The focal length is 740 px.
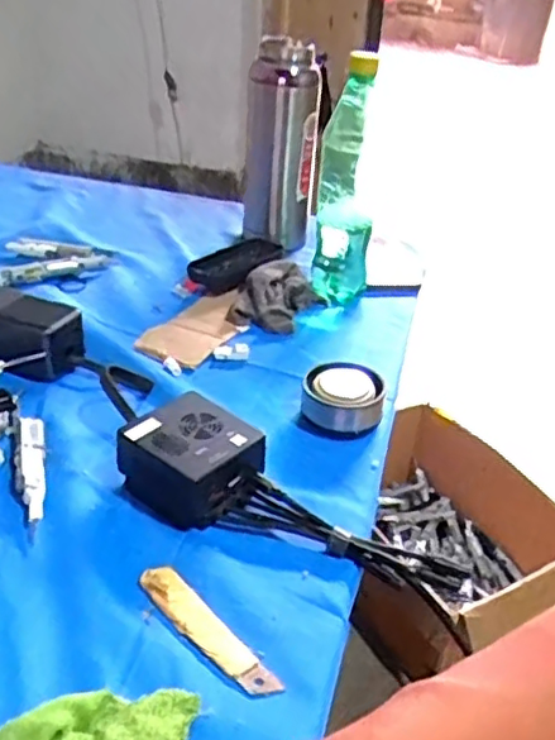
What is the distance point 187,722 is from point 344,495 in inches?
8.21

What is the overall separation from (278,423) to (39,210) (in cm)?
48.4

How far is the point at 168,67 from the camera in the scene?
1.911m

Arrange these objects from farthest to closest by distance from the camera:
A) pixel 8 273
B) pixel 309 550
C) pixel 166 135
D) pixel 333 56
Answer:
pixel 166 135 > pixel 333 56 > pixel 8 273 > pixel 309 550

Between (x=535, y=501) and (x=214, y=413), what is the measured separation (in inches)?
32.55

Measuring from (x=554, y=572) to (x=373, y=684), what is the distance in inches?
12.04

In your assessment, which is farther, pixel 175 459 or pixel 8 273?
pixel 8 273

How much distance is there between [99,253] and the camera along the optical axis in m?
0.822

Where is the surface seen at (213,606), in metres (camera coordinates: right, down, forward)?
(-0.039, 0.142, 0.440)

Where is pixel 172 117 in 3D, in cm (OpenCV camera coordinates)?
(-27.4, -66.3, 201.3)

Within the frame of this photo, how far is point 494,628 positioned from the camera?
97.6 centimetres

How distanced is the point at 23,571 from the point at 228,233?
0.552m

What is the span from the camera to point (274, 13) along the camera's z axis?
198.1 cm

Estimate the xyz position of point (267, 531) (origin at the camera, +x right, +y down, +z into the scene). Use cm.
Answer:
(-0.7, 10.9, 49.6)

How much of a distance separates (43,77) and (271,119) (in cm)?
143.0

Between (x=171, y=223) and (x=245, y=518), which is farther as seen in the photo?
(x=171, y=223)

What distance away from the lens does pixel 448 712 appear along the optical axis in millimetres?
276

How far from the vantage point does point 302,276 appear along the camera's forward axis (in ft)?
2.546

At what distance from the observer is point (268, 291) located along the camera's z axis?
0.744m

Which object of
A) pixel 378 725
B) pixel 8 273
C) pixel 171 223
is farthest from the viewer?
pixel 171 223

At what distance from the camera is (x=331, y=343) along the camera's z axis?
2.367 feet

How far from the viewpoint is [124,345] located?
2.244 feet

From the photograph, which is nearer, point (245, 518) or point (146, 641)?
point (146, 641)
